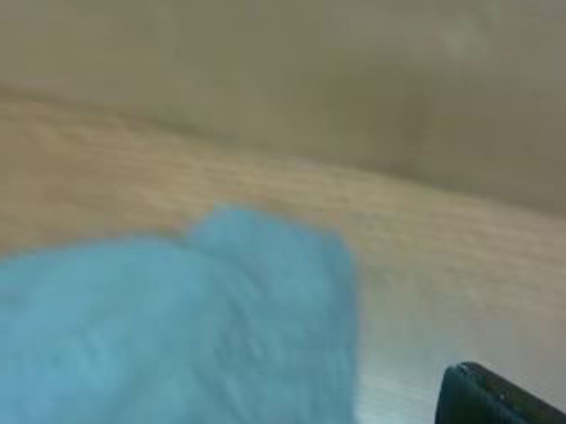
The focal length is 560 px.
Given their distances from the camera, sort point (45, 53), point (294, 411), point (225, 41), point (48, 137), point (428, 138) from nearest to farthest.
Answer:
1. point (294, 411)
2. point (225, 41)
3. point (428, 138)
4. point (45, 53)
5. point (48, 137)

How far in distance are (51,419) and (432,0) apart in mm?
275

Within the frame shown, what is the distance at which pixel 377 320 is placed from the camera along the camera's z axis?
0.31 meters

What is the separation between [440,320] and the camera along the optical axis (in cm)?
30.7

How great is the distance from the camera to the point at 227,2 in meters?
0.28

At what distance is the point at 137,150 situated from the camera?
0.37 m

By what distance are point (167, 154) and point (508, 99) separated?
208 mm

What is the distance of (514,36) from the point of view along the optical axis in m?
0.26

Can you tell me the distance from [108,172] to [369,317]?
0.627ft

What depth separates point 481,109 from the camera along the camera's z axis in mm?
300

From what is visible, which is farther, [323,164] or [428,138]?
[323,164]

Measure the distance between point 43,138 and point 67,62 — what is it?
0.201 ft

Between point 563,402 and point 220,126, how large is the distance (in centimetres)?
24.3

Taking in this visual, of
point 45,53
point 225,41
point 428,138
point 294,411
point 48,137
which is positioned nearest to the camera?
point 294,411

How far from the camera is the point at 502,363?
29.5 centimetres

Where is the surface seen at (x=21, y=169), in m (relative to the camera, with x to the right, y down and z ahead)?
(-0.183, -0.030, 0.365)

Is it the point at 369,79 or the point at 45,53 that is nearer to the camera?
the point at 369,79

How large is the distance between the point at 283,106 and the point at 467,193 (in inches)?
4.84

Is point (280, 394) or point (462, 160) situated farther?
point (462, 160)

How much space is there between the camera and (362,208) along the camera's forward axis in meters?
0.35

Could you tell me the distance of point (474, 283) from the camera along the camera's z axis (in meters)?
0.32

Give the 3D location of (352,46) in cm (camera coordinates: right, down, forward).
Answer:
(3.4, -8.4, 28.5)

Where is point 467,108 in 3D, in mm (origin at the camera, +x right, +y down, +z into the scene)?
(95, -55, 301)
